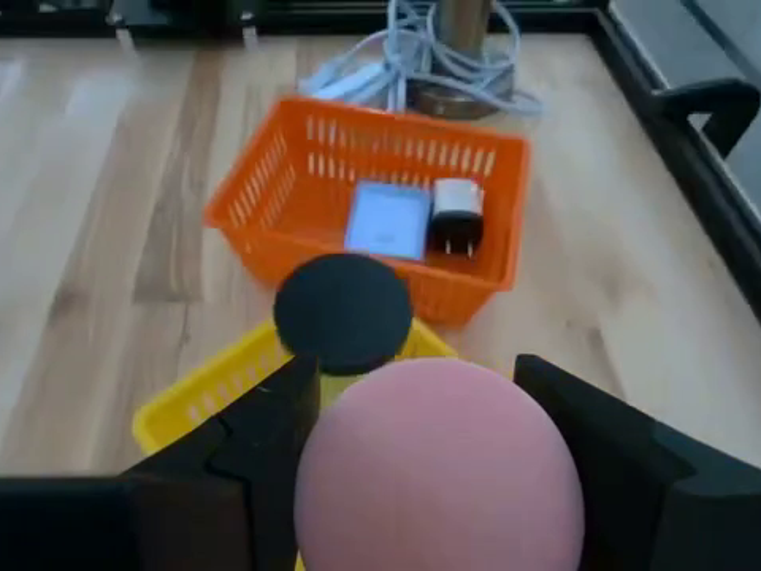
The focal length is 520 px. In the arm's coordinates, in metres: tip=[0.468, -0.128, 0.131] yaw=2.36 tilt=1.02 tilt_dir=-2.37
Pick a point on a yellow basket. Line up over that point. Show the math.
Yellow basket: at (205, 390)
Going straight down, the gripper lands at: (384, 537)
Gap right in the picture ≈ -0.074 m
Gap up in the picture ≈ 0.042 m
Picture right, in the arm's axes = (cos(yaw), sin(yaw)) = (cos(2.36), sin(2.36)) = (-0.710, 0.704)
Picture up, in the arm's axes = (-sin(yaw), cos(yaw)) = (-0.704, -0.710)
Move = gap right × picture right + gap up × picture up = -0.074 × (-0.710, 0.704) + 0.042 × (-0.704, -0.710) = (0.023, -0.082) m
New position = tip + move = (0.468, -0.128) + (0.023, -0.082) = (0.491, -0.210) m
Length of the move = √(0.023² + (-0.082)²) = 0.085 m
Already lined up (within 0.02 m)? 0.085 ≥ 0.02, so no
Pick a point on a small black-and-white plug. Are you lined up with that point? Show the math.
Small black-and-white plug: at (455, 221)
Going straight down, the gripper lands at: (384, 537)
Gap right in the picture ≈ 0.040 m
Gap up in the picture ≈ 0.158 m
Picture right, in the arm's axes = (cos(yaw), sin(yaw)) = (cos(2.36), sin(2.36)) = (-0.710, 0.704)
Picture up, in the arm's axes = (-sin(yaw), cos(yaw)) = (-0.704, -0.710)
Move = gap right × picture right + gap up × picture up = 0.040 × (-0.710, 0.704) + 0.158 × (-0.704, -0.710) = (-0.140, -0.084) m
New position = tip + move = (0.468, -0.128) + (-0.140, -0.084) = (0.328, -0.212) m
Length of the move = √((-0.140)² + (-0.084)²) = 0.163 m
Lined up (within 0.02 m)? 0.163 ≥ 0.02, so no
